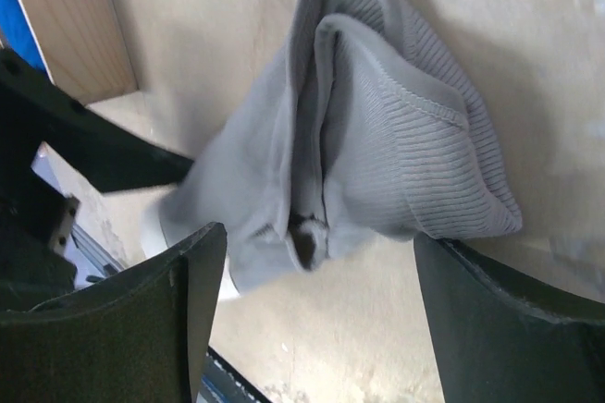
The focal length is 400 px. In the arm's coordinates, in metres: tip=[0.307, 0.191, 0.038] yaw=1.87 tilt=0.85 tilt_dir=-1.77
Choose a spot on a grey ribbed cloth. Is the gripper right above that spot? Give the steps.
Grey ribbed cloth: pixel (351, 153)
Spot straight below the gripper: (343, 215)
Gap right in the picture ≈ 0.001 m
Gap up in the picture ≈ 0.026 m
Picture right, in the arm's axes = (cos(yaw), sin(yaw)) = (cos(1.87), sin(1.87)) = (-0.295, 0.956)
Picture up, in the arm's axes = (-sin(yaw), cos(yaw)) = (-0.956, -0.295)
Move = gap right · picture right + gap up · picture up = 0.001 · (-0.295, 0.956) + 0.026 · (-0.956, -0.295) = (-0.025, -0.007) m
Target = tip + move = (0.307, 0.191) + (-0.025, -0.007) = (0.282, 0.184) m
Length of the move = √((-0.025)² + (-0.007)²) = 0.026 m
Lined up (within 0.02 m)? 0.026 ≥ 0.02, so no
